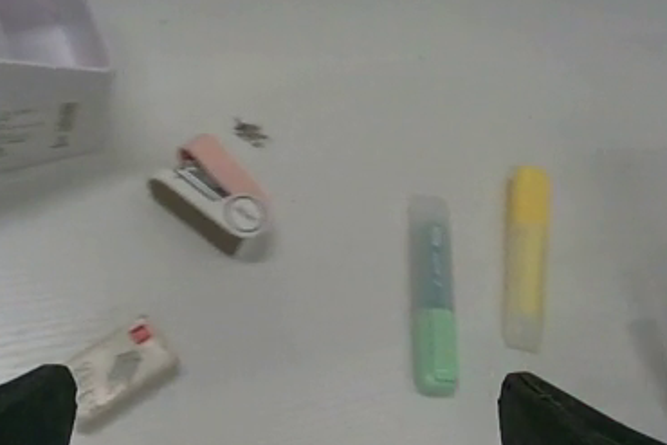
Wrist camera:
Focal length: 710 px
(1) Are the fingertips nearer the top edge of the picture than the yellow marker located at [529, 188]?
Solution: no
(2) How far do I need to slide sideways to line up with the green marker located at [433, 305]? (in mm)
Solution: right: 74
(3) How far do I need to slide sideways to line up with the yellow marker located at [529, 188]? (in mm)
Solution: right: 142
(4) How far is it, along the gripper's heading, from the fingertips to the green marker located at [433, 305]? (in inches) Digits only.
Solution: 6.6
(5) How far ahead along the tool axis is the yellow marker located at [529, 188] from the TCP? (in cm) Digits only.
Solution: 25.3
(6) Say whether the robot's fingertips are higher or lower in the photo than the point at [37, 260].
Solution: lower
